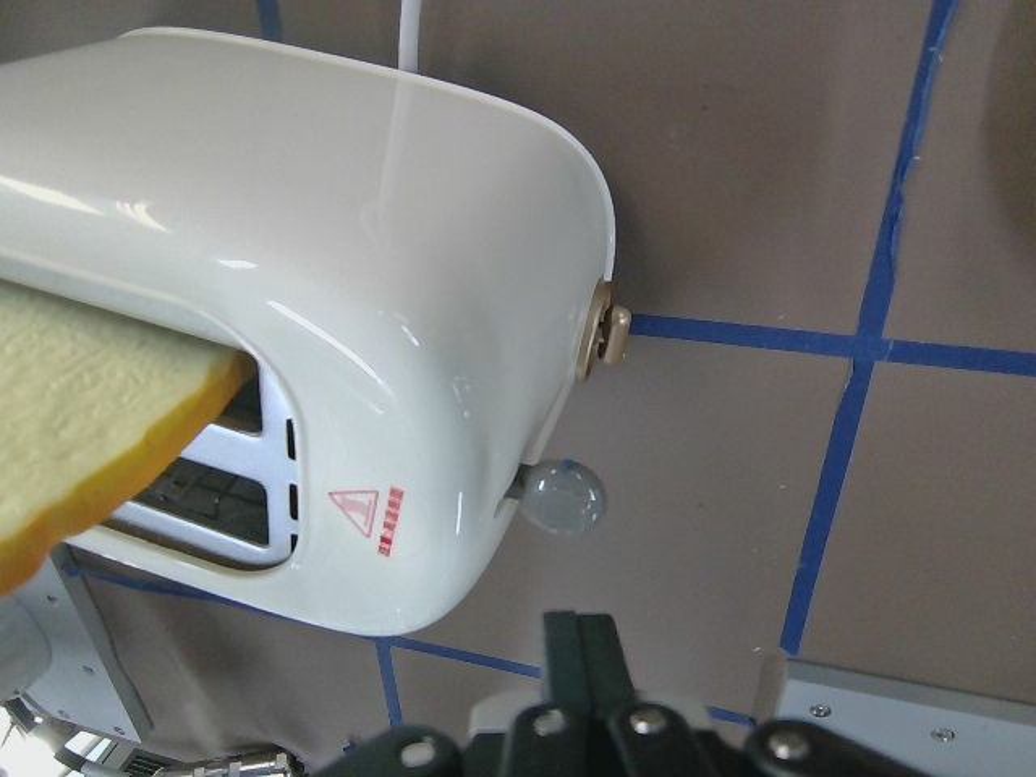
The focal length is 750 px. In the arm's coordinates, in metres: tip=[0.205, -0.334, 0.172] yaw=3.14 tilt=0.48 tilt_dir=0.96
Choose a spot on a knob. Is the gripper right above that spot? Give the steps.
Knob: at (564, 492)
Spot straight below the gripper: (672, 319)
Error right in the image ≈ -0.014 m
Error up in the image ≈ 0.008 m, after correcting for the viewing angle (in raw pixels, the point is below the landing spot)
Image right, in the arm's axes = (cos(yaw), sin(yaw)) = (cos(3.14), sin(3.14)) = (-1.000, 0.002)
Image up, in the arm's axes = (-sin(yaw), cos(yaw)) = (-0.002, -1.000)
Move = error right · image right + error up · image up = -0.014 · (-1.000, 0.002) + 0.008 · (-0.002, -1.000) = (0.014, -0.008) m
Goal = tip + move = (0.205, -0.334) + (0.014, -0.008) = (0.219, -0.342) m
Distance to move = √(0.014² + (-0.008)²) = 0.016 m
Lined up (within 0.02 m)? 0.016 < 0.02, so yes
